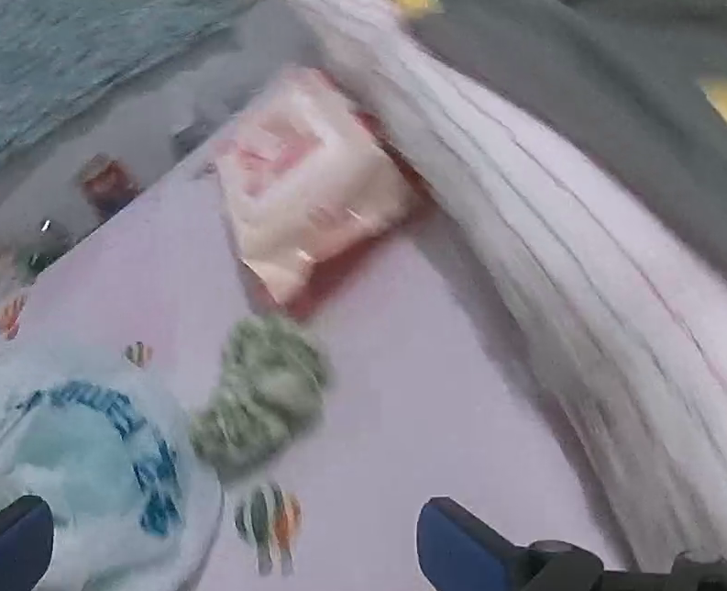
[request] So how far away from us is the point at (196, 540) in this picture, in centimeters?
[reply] About 31.1 cm
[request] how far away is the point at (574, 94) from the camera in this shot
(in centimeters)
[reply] About 30.0 cm
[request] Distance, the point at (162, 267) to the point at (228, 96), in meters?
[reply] About 1.399 m
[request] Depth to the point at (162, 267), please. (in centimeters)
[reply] About 54.6 cm
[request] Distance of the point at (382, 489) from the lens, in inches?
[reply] About 11.2 in
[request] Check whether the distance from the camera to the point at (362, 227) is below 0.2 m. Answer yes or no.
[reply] No
